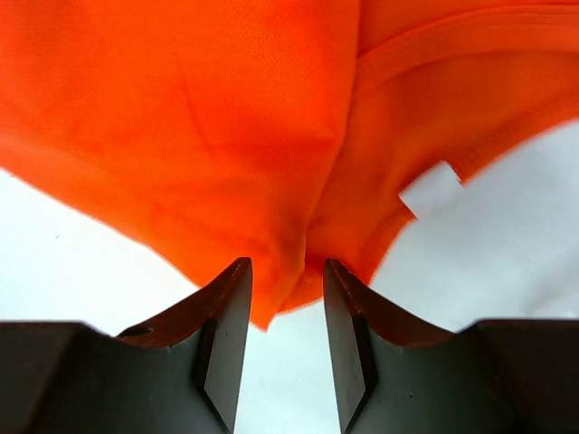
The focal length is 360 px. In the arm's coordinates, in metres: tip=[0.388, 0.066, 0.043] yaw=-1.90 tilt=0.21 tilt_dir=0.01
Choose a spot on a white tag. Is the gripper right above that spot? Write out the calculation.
White tag: at (430, 190)
Where the gripper would land: (291, 222)
Gap right in the image ≈ 0.064 m
Gap up in the image ≈ 0.016 m
Image right, in the arm's axes = (cos(yaw), sin(yaw)) = (cos(-1.90), sin(-1.90)) = (-0.323, -0.946)
Image up, in the arm's axes = (-sin(yaw), cos(yaw)) = (0.946, -0.323)
Move = gap right × image right + gap up × image up = 0.064 × (-0.323, -0.946) + 0.016 × (0.946, -0.323) = (-0.006, -0.066) m
Target = tip + move = (0.388, 0.066) + (-0.006, -0.066) = (0.382, 0.000) m
Distance to move = √((-0.006)² + (-0.066)²) = 0.066 m
Lined up (within 0.02 m)? 0.066 ≥ 0.02, so no
